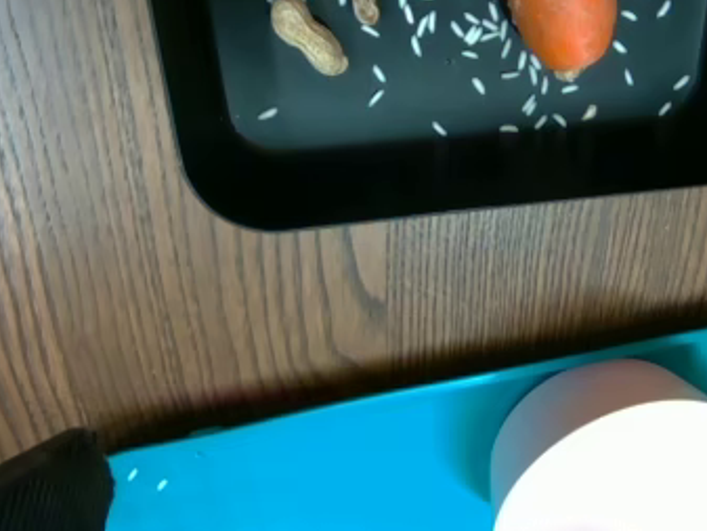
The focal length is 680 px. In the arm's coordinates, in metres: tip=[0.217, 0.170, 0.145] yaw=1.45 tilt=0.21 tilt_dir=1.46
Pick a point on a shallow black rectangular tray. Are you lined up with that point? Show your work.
Shallow black rectangular tray: at (351, 164)
Going straight down, the gripper lands at: (337, 133)
Error right in the picture ≈ 0.004 m
Error up in the picture ≈ -0.010 m
Picture right, in the arm's axes = (cos(yaw), sin(yaw)) = (cos(1.45), sin(1.45)) = (0.121, 0.993)
Picture up, in the arm's axes = (-sin(yaw), cos(yaw)) = (-0.993, 0.121)
Move = error right * picture right + error up * picture up = 0.004 * (0.121, 0.993) + (-0.010) * (-0.993, 0.121) = (0.010, 0.003) m
Goal = tip + move = (0.217, 0.170) + (0.010, 0.003) = (0.227, 0.173) m
Length of the move = sqrt(0.010^2 + 0.003^2) = 0.010 m
Lined up (within 0.02 m)? 0.010 < 0.02, so yes
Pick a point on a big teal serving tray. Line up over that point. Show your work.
Big teal serving tray: at (317, 504)
Going straight down, the gripper lands at: (337, 133)
Error right in the picture ≈ -0.018 m
Error up in the picture ≈ -0.170 m
Picture right, in the arm's axes = (cos(yaw), sin(yaw)) = (cos(1.45), sin(1.45)) = (0.121, 0.993)
Picture up, in the arm's axes = (-sin(yaw), cos(yaw)) = (-0.993, 0.121)
Move = error right * picture right + error up * picture up = -0.018 * (0.121, 0.993) + (-0.170) * (-0.993, 0.121) = (0.167, -0.038) m
Goal = tip + move = (0.217, 0.170) + (0.167, -0.038) = (0.384, 0.132) m
Length of the move = sqrt(0.167^2 + (-0.038)^2) = 0.171 m
Lined up to begin with (within 0.02 m)? 0.171 >= 0.02, so no
